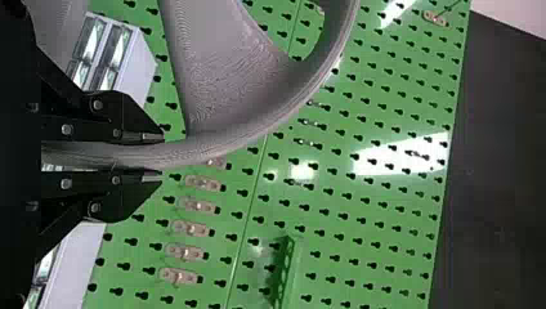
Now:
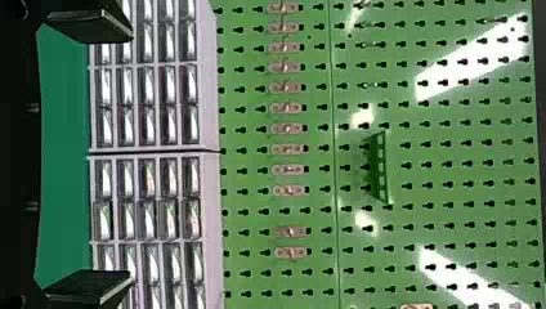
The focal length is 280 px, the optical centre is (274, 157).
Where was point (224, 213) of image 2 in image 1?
[92, 287]
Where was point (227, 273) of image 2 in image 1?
out of view
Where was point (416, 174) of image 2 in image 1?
[318, 287]
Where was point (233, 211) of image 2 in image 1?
[104, 288]
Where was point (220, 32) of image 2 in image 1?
[157, 80]
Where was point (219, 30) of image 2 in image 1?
[156, 77]
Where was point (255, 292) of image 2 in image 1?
out of view
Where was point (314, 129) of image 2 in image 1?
[227, 214]
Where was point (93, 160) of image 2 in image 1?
out of view
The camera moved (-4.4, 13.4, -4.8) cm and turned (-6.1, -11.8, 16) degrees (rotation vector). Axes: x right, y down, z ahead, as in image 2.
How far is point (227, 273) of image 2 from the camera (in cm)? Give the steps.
In image 1: out of view, so can't triangulate
Depth ≈ 67.6 cm
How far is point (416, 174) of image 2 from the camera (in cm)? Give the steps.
In image 1: (318, 287)
Lens distortion: small
Corrected for the turn = (318, 287) rotated by (6.1, 11.8, -16) degrees = (408, 235)
Disparity in y = 235 − 174 = 61 px
Pixels from centre = 235 − 157 = 78 px
Depth = (focal length × move down − pixels from centre × move ahead) ÷ disparity = (280 × 13.4 − 78 × (-4.8)) ÷ 61 = (3752 − (-374.4)) ÷ 61 = 4126.4 ÷ 61 = 67.6 cm
